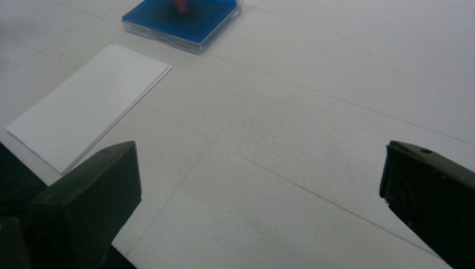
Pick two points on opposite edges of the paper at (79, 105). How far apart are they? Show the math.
Real span ≈ 15.3 cm
Opposite edges: (34, 152), (134, 51)
Span in pixels = sqrt((134 - 34)^2 + (152 - 51)^2) = 142 px
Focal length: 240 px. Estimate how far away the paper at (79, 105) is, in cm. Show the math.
Depth = focal length * real span / span in pixels = 240 * 15.3 / 142 = 25.9 cm
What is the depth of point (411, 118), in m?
0.201
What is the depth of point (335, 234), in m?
0.161
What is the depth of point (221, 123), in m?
0.222
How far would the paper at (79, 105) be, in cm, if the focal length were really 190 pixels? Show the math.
Depth = focal length * real span / span in pixels = 190 * 15.3 / 142 = 20.5 cm
